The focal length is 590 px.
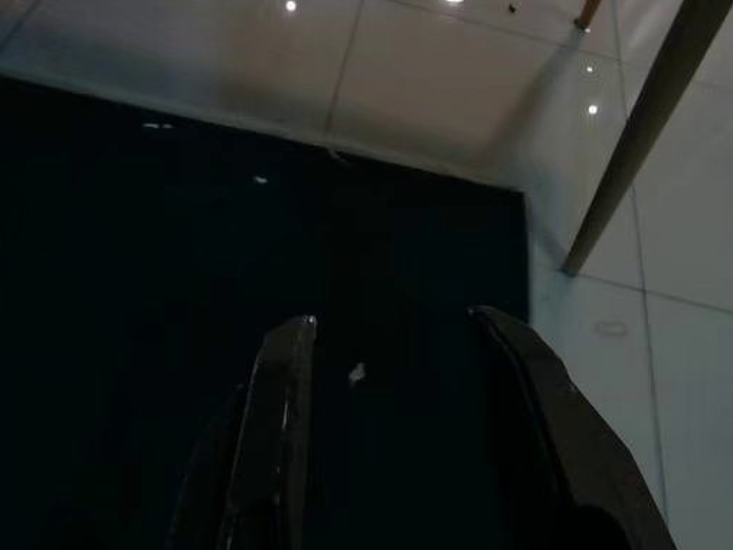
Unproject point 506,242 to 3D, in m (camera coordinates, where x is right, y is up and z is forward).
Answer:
(0.224, 0.053, 0.952)

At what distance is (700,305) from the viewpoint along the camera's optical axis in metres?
1.00

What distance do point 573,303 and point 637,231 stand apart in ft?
0.71

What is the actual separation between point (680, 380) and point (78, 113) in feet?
3.39

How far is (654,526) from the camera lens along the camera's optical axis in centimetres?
6.6

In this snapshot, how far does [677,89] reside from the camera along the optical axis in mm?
722

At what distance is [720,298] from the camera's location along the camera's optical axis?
3.346ft

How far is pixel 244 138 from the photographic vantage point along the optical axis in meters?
0.94

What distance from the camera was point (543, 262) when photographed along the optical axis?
3.189 feet

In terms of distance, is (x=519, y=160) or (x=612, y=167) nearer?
(x=612, y=167)

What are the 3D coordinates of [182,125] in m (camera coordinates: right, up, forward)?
(-0.300, 0.242, 0.933)

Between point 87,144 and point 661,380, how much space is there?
956mm

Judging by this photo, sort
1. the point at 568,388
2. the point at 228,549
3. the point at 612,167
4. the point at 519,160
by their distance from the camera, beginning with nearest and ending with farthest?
1. the point at 228,549
2. the point at 568,388
3. the point at 612,167
4. the point at 519,160

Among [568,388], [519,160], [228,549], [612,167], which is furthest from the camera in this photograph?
[519,160]

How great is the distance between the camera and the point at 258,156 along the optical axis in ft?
3.06

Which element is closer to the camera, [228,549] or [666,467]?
[228,549]

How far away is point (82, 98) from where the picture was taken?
92.4 centimetres

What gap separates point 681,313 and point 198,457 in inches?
41.87

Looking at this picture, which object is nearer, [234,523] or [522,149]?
[234,523]

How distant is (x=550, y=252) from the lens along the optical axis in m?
0.98

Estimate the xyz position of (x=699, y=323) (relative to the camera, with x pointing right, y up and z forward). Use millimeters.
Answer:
(549, -79, 988)

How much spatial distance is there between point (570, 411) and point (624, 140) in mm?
824
